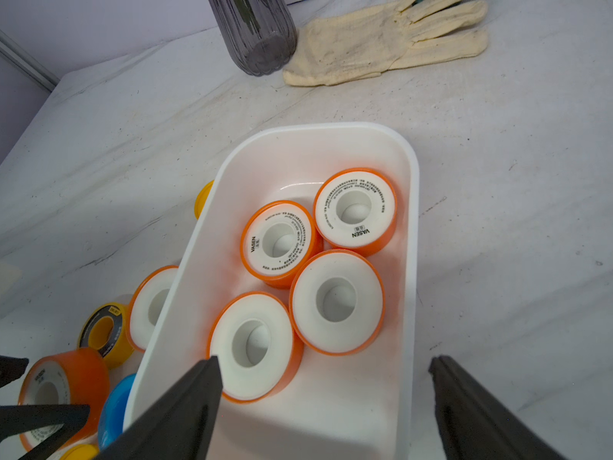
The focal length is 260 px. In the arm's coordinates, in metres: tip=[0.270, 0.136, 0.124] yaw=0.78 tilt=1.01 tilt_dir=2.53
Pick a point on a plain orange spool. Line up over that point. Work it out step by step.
Plain orange spool: at (69, 377)
Spot straight below the gripper: (364, 377)
Gap right in the image ≈ -0.231 m
Gap up in the image ≈ -0.001 m
Image right, in the arm's axes = (cos(yaw), sin(yaw)) = (cos(0.78), sin(0.78)) = (0.711, 0.703)
Image up, in the arm's axes = (-sin(yaw), cos(yaw)) = (-0.703, 0.711)
Move = gap right × image right + gap up × image up = -0.231 × (0.711, 0.703) + (-0.001) × (-0.703, 0.711) = (-0.164, -0.163) m
Goal = tip + move = (0.270, 0.136) + (-0.164, -0.163) = (0.106, -0.027) m
Length of the move = √((-0.164)² + (-0.163)²) = 0.231 m
Lined up to begin with (within 0.02 m)? 0.231 ≥ 0.02, so no
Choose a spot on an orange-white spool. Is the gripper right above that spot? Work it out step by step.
Orange-white spool: at (354, 206)
Spot straight below the gripper: (364, 377)
Gap right in the image ≈ 0.004 m
Gap up in the image ≈ 0.126 m
Image right, in the arm's axes = (cos(yaw), sin(yaw)) = (cos(0.78), sin(0.78)) = (0.711, 0.703)
Image up, in the arm's axes = (-sin(yaw), cos(yaw)) = (-0.703, 0.711)
Move = gap right × image right + gap up × image up = 0.004 × (0.711, 0.703) + 0.126 × (-0.703, 0.711) = (-0.086, 0.092) m
Goal = tip + move = (0.270, 0.136) + (-0.086, 0.092) = (0.184, 0.228) m
Length of the move = √((-0.086)² + 0.092²) = 0.126 m
Lined up (within 0.02 m)? 0.126 ≥ 0.02, so no
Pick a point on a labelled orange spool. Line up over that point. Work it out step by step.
Labelled orange spool: at (281, 237)
Spot straight below the gripper: (364, 377)
Gap right in the image ≈ -0.067 m
Gap up in the image ≈ 0.107 m
Image right, in the arm's axes = (cos(yaw), sin(yaw)) = (cos(0.78), sin(0.78)) = (0.711, 0.703)
Image up, in the arm's axes = (-sin(yaw), cos(yaw)) = (-0.703, 0.711)
Move = gap right × image right + gap up × image up = -0.067 × (0.711, 0.703) + 0.107 × (-0.703, 0.711) = (-0.123, 0.029) m
Goal = tip + move = (0.270, 0.136) + (-0.123, 0.029) = (0.147, 0.165) m
Length of the move = √((-0.123)² + 0.029²) = 0.126 m
Lined up to begin with (within 0.02 m)? 0.126 ≥ 0.02, so no
